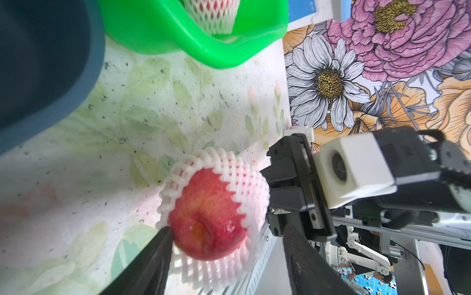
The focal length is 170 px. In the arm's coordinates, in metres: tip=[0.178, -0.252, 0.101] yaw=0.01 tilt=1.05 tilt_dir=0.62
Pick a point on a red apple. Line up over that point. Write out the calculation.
Red apple: pixel (205, 219)
Spot straight below the gripper: (229, 235)
Offset right in the picture ≈ -0.009 m
Offset up in the picture ≈ 0.009 m
Picture right, in the arm's axes = (cos(yaw), sin(yaw)) = (cos(0.01), sin(0.01)) = (1.000, 0.010)
Picture up, in the arm's axes = (-sin(yaw), cos(yaw)) = (-0.010, 1.000)
Move = offset right × picture right + offset up × picture up = -0.009 × (1.000, 0.010) + 0.009 × (-0.010, 1.000) = (-0.009, 0.009) m
Target = tip + move = (0.178, -0.252) + (-0.009, 0.009) = (0.169, -0.243) m
Distance to move = √((-0.009)² + 0.009²) = 0.013 m
Already lined up (within 0.02 m)? 0.013 < 0.02, so yes
